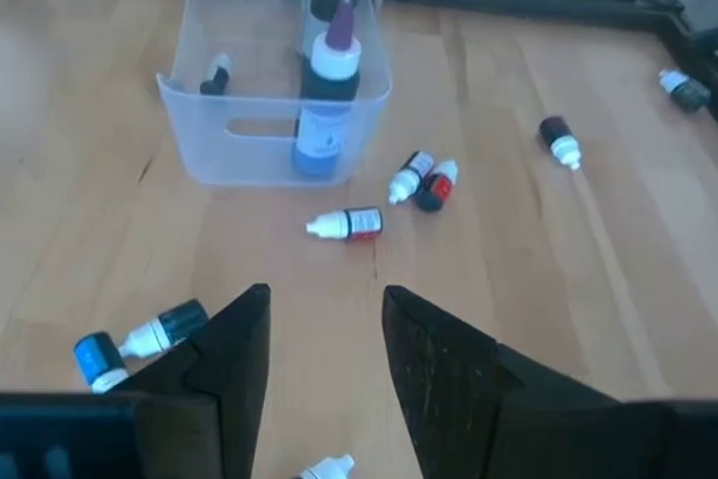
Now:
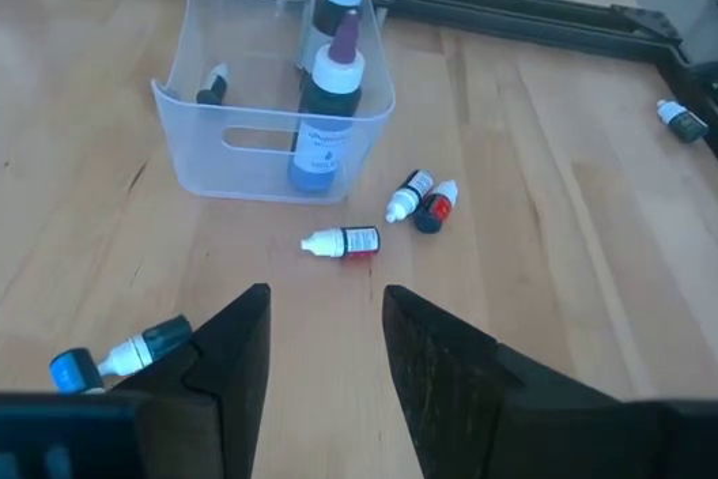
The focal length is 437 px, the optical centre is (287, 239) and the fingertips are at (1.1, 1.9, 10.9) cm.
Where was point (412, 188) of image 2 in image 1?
[413, 169]
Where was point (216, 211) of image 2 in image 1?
[224, 198]
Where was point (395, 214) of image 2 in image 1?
[397, 195]
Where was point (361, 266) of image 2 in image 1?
[365, 246]
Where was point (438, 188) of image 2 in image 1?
[438, 168]
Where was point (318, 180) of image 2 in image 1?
[321, 164]
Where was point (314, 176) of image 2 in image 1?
[317, 160]
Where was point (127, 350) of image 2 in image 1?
[145, 332]
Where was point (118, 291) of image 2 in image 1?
[134, 278]
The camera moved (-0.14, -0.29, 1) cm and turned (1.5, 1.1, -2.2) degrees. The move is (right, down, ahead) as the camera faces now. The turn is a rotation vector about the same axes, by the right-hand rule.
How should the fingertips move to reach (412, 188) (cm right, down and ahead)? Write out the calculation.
Same point in image 1: (413, 169)
Lens distortion: small
Corrected for the turn = (413, 169) rotated by (-1.5, -1.1, 2.2) degrees = (406, 186)
Disparity in x = 406 - 412 = -6 px, too small to triangulate
Estimated depth ≈ 30.0 cm
Right of the camera = (x - centre x) * depth / focal length = (412 - 287) * 30.0 / 437 = 8.6 cm
Down from the camera = (y - centre y) * depth / focal length = (188 - 239) * 30.0 / 437 = -3.5 cm
From the fingertips = (right, down, depth) - fingertips = (8.6, -3.5, 30.0) - (1.1, 1.9, 10.9) = (7.5, -5.4, 19.1) cm
Is that point where the fingertips would close? no
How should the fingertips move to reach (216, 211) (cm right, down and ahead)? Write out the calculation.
Same point in image 1: (224, 198)
Lens distortion: small
Corrected for the turn = (224, 198) rotated by (-1.5, -1.1, 2.2) degrees = (217, 207)
Disparity in y = 207 - 211 = -4 px, too small to triangulate
Estimated depth ≈ 29.3 cm
Right of the camera = (x - centre x) * depth / focal length = (216 - 287) * 29.3 / 437 = -4.8 cm
Down from the camera = (y - centre y) * depth / focal length = (211 - 239) * 29.3 / 437 = -1.9 cm
From the fingertips = (right, down, depth) - fingertips = (-4.8, -1.9, 29.3) - (1.1, 1.9, 10.9) = (-5.9, -3.8, 18.4) cm
Is that point where the fingertips would close? no
